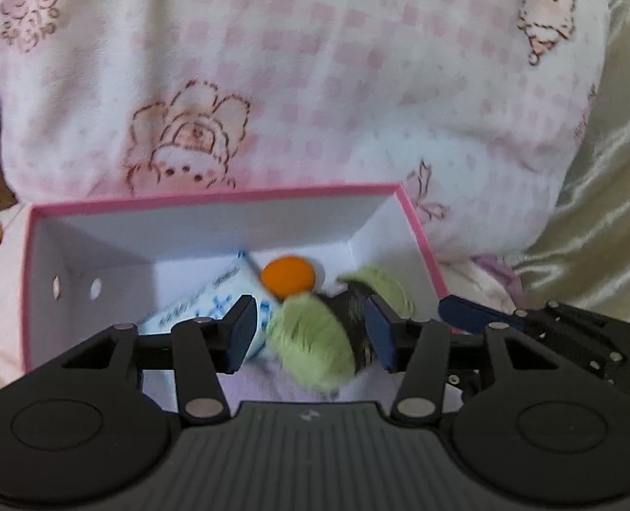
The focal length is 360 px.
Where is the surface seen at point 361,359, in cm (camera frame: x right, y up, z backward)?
(3.6, -8.0, -26.8)

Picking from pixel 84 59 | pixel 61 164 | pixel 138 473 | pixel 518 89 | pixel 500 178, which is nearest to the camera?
pixel 138 473

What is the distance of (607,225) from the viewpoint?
0.565 m

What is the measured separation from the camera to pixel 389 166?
30.8cm

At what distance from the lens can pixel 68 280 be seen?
257 mm

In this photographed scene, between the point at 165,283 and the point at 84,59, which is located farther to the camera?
the point at 165,283

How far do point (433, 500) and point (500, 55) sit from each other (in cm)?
33.1

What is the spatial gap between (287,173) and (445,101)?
0.153 meters

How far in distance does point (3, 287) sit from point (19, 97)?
16.8 cm

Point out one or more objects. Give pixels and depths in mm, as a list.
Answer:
- orange ball [288,277]: 304 mm
- big pink-check pillow [304,56]: 233 mm

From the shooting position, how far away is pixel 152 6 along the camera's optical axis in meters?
0.177

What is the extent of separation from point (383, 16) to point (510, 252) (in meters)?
0.341

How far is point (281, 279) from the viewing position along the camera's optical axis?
0.303 metres

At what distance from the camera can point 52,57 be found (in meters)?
0.176

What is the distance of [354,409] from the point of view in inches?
2.52

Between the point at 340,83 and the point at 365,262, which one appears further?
the point at 365,262

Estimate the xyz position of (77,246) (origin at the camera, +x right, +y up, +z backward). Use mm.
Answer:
(-185, 2, -238)

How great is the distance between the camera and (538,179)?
0.358 meters
